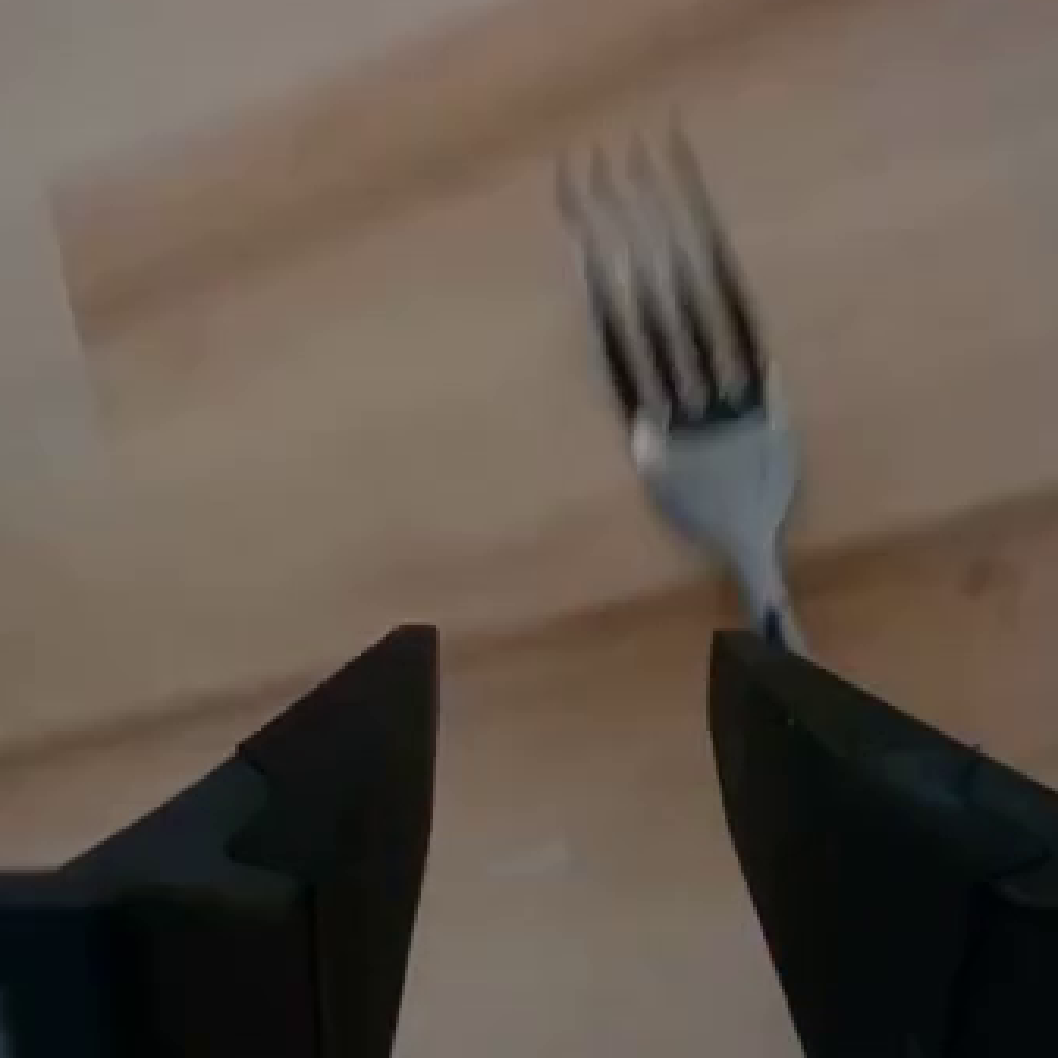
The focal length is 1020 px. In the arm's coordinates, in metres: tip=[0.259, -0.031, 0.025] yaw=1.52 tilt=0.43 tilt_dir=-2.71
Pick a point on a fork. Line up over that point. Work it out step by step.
Fork: pixel (657, 268)
Where the gripper would land: (619, 641)
Offset right in the image ≈ 0.005 m
Offset up in the image ≈ 0.053 m
Image right, in the arm's axes = (cos(yaw), sin(yaw)) = (cos(1.52), sin(1.52)) = (0.051, 0.999)
Image up, in the arm's axes = (-sin(yaw), cos(yaw)) = (-0.999, 0.051)
Move = offset right × image right + offset up × image up = 0.005 × (0.051, 0.999) + 0.053 × (-0.999, 0.051) = (-0.053, 0.008) m
Goal = tip + move = (0.259, -0.031) + (-0.053, 0.008) = (0.206, -0.023) m
Length of the move = √((-0.053)² + 0.008²) = 0.054 m
Lined up already (within 0.02 m)? 0.054 ≥ 0.02, so no
